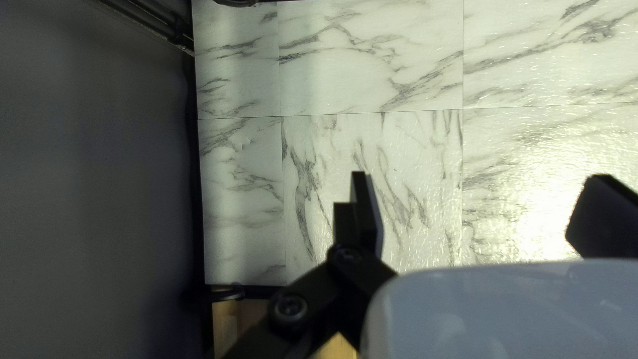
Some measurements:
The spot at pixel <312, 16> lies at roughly 61 centimetres from the camera.
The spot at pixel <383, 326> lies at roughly 7 centimetres from the camera.
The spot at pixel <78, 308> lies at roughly 44 centimetres from the camera.
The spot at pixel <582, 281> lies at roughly 7 centimetres from the camera.
